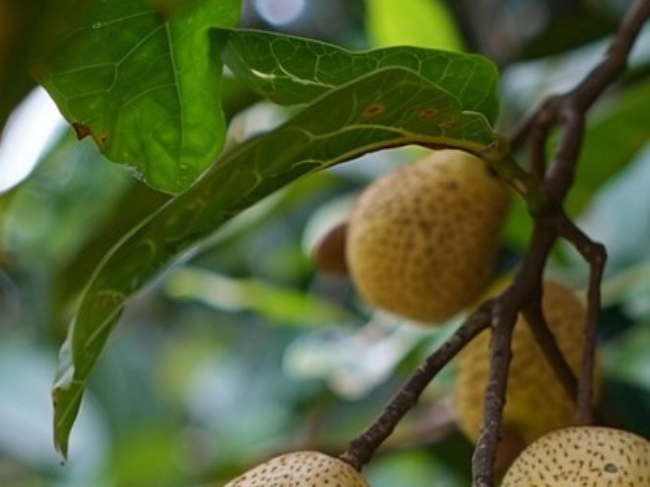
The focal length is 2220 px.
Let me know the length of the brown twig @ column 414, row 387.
4.2 centimeters
